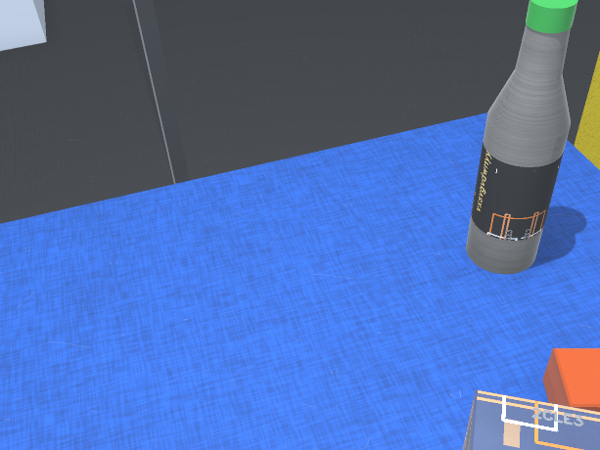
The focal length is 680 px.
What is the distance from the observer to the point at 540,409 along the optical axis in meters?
0.293

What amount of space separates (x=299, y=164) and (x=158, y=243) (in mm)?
175

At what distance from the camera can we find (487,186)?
21.47 inches

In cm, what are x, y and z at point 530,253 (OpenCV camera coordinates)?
(19.5, 2.5, 58.2)

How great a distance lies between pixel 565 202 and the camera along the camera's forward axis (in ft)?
2.152

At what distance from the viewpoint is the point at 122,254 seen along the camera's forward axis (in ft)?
2.078

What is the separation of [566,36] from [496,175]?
0.113 m

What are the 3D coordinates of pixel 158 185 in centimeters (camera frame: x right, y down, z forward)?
(-41.4, -11.6, 198.2)

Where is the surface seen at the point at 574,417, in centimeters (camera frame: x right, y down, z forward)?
(11.6, 8.1, 28.9)

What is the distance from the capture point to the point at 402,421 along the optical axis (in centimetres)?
48.9

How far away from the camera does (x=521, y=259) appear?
0.581 m

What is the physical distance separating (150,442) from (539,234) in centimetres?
35.3

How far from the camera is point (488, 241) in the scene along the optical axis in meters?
0.575

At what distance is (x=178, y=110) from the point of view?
7.482ft

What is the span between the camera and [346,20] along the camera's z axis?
2702 mm
